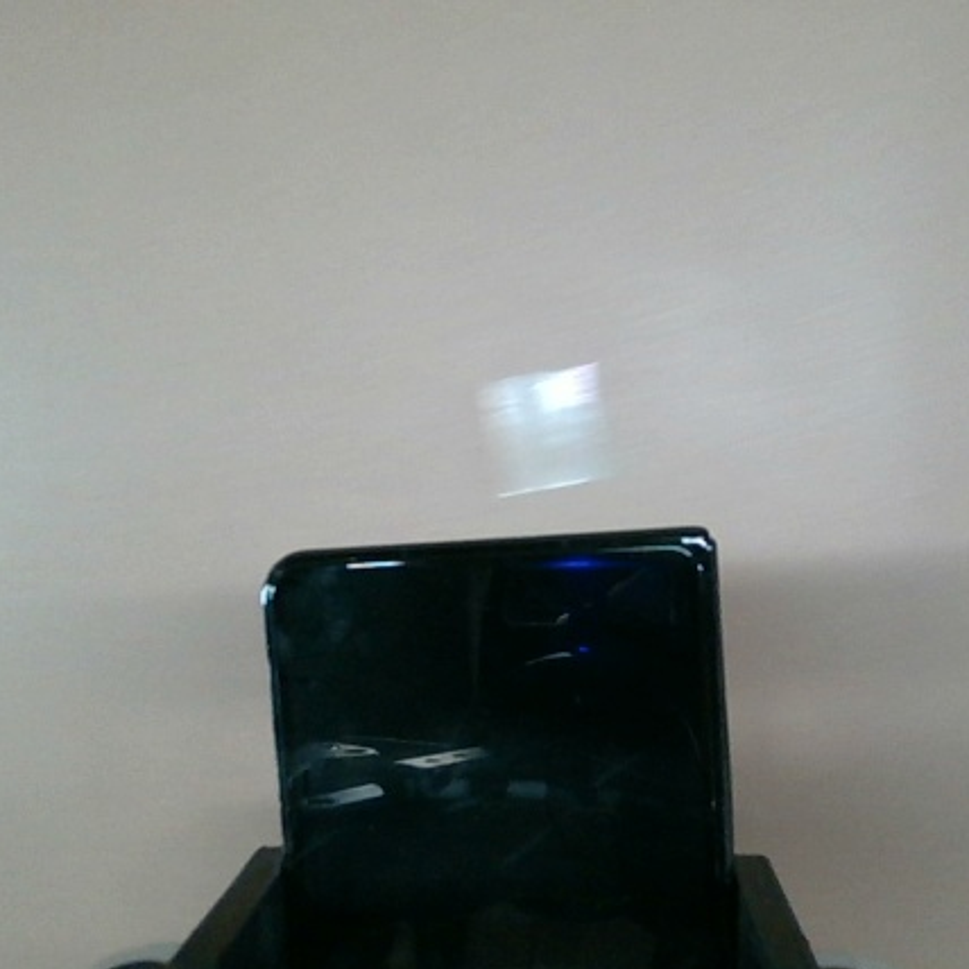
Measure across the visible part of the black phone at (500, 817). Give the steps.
Physical size ≈ 6.7 cm
Edges: (287, 831), (727, 804)
Size in pixels = √((727 − 287)² + (831 − 804)²) = 441 px
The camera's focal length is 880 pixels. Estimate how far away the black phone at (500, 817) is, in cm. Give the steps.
Distance = focal length × physical size / size in pixels = 880 × 6.7 / 441 = 13.4 cm
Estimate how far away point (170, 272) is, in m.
0.229
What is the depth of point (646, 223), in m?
0.220
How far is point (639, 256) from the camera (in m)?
0.221
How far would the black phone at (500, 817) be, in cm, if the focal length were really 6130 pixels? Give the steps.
Distance = focal length × physical size / size in pixels = 6130 × 6.7 / 441 = 93.1 cm
